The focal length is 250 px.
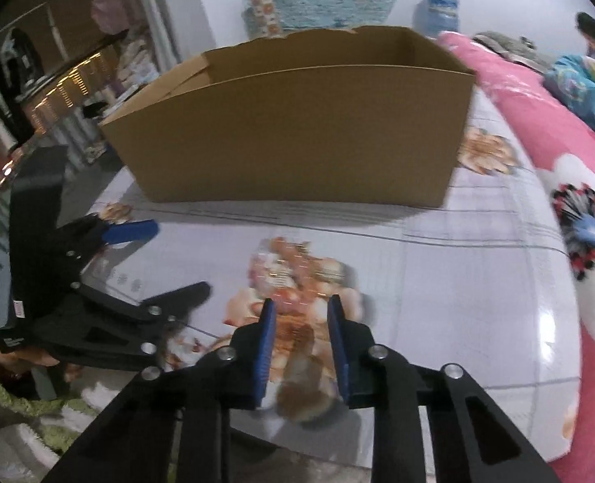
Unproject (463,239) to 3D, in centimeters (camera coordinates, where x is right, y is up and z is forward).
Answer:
(11.8, 0.2, 15.2)

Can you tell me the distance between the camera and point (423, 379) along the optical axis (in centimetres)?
6.5

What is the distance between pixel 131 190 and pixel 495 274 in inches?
15.50

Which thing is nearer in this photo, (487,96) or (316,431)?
(316,431)

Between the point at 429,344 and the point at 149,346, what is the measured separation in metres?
0.155

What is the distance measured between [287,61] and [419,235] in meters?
0.281

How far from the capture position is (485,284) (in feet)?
0.421

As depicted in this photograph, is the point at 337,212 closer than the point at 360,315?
No

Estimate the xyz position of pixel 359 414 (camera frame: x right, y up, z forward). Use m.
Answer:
(0.033, -0.092, 0.109)

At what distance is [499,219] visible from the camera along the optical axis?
14.8cm

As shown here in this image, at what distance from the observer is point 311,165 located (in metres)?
0.166

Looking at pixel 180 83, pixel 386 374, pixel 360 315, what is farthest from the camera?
pixel 180 83

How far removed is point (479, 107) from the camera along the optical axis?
0.774 feet

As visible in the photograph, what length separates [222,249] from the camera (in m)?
0.193

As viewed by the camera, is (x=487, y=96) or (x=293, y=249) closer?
(x=293, y=249)

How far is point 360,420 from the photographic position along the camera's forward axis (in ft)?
0.351

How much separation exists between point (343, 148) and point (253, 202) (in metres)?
0.097

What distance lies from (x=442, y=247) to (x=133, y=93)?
68.85 inches

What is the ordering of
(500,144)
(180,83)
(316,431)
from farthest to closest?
(180,83) → (500,144) → (316,431)

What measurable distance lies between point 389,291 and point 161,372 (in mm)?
131

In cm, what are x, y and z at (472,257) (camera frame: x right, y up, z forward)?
(11.8, -1.1, 14.2)

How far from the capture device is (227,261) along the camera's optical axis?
0.608 feet

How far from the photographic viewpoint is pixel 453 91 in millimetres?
97
